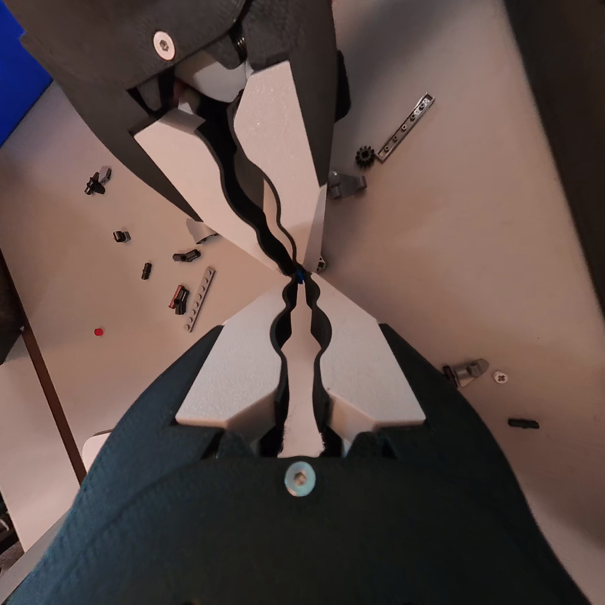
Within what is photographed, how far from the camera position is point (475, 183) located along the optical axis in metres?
0.169

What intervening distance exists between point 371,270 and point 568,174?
125mm

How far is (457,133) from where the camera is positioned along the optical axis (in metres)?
0.168

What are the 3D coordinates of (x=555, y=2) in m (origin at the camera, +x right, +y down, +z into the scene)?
(0.135, -0.160, 0.135)

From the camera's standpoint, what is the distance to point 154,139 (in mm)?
96

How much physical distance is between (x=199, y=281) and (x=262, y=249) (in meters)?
0.123

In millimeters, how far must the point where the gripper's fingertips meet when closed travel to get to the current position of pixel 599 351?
196

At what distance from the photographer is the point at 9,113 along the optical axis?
249mm

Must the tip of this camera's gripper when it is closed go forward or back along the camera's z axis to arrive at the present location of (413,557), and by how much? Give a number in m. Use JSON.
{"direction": "back", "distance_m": 0.112}

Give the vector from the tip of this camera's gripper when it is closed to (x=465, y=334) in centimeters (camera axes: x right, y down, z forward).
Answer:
(11.6, 3.8, 2.9)

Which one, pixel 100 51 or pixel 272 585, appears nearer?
pixel 272 585

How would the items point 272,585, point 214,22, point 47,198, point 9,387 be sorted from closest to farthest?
point 272,585
point 214,22
point 47,198
point 9,387

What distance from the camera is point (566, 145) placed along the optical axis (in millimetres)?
148

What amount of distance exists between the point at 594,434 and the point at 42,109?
53.8cm

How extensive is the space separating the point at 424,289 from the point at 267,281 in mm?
122

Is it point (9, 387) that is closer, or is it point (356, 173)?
point (356, 173)

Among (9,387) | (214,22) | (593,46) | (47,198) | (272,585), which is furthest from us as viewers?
(9,387)

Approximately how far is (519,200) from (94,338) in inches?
15.45

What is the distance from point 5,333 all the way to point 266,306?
0.366 metres

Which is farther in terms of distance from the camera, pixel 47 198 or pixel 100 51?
pixel 47 198

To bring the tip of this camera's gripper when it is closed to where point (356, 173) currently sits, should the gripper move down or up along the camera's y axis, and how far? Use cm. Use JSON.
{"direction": "up", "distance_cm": 8.0}

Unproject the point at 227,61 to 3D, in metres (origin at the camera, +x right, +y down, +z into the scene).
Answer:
(-0.022, -0.073, 0.077)

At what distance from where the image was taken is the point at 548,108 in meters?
0.150

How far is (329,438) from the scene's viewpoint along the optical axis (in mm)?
216

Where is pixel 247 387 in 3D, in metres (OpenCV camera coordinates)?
(-0.016, 0.024, 0.072)

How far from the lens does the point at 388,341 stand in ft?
0.286

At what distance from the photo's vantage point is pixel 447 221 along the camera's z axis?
0.576 feet
